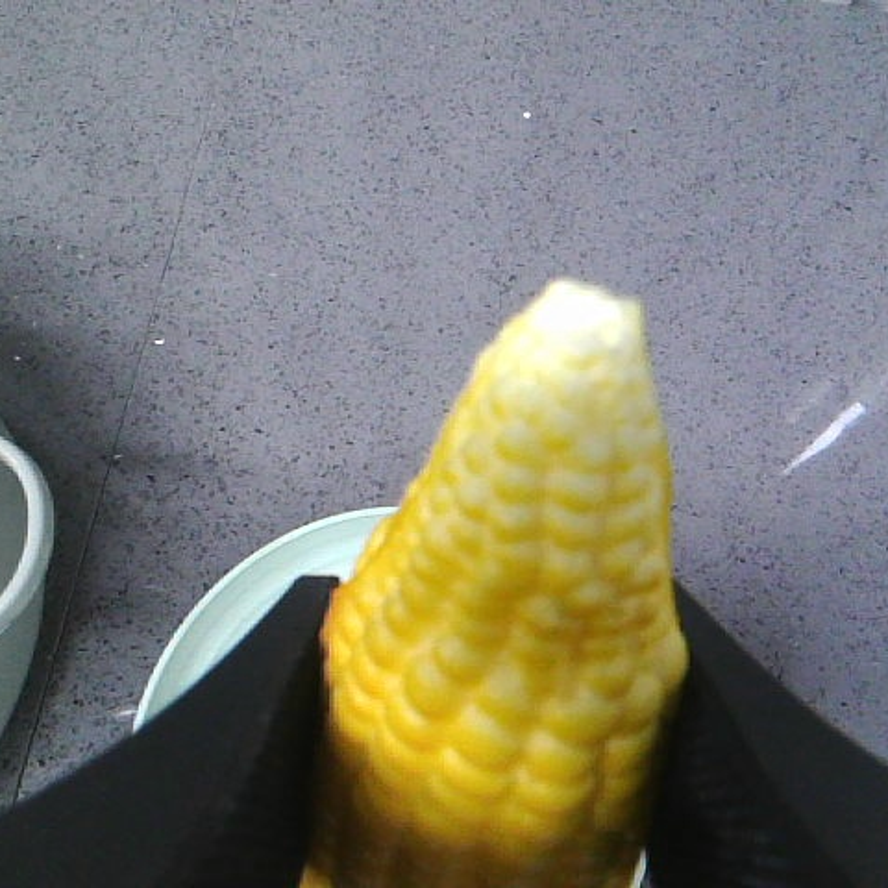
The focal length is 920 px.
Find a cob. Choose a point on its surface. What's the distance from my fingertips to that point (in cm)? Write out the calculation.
Where the fingertips would meet: pixel (487, 644), depth: about 12.0 cm
Cob: pixel (504, 646), depth: about 8.8 cm
Ahead = object depth - fingertip depth = 8.8 - 12.0 = -3.2 cm
Right of the fingertips: about 0.2 cm
Down from the fingertips: about -0.8 cm
Total distance = sqrt(ahead^2 + right^2 + down^2) = sqrt((-3.2)^2 + 0.2^2 + (-0.8)^2) = 3.3 cm
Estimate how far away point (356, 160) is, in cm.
47.9
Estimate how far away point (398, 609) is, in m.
0.091
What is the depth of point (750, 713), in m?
0.084
